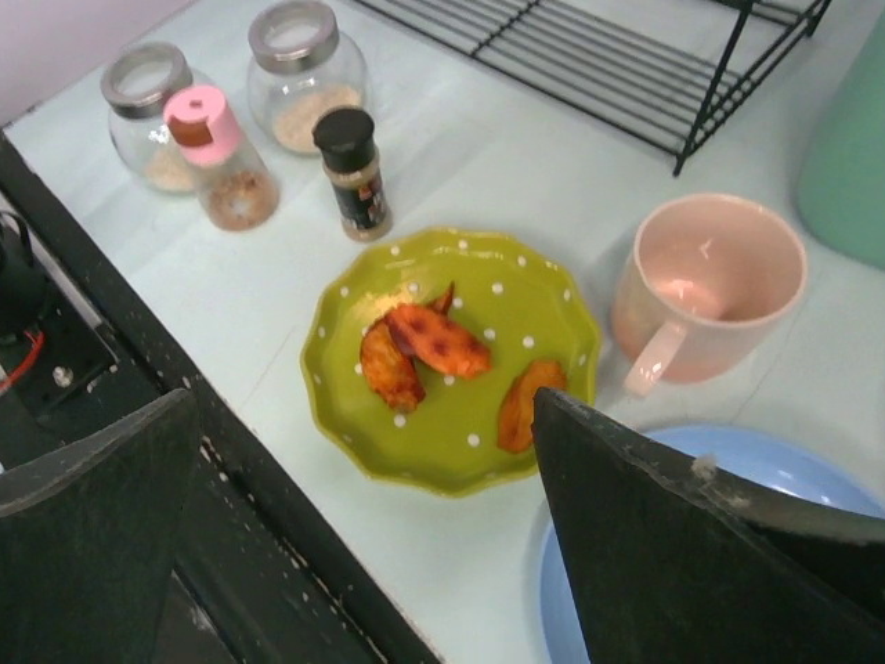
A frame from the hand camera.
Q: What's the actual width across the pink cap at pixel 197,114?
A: 1.8 in.
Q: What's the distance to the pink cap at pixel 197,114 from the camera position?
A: 16.3 in.
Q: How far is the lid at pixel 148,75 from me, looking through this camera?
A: 17.7 in.
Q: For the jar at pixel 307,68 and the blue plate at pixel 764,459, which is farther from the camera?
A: The jar.
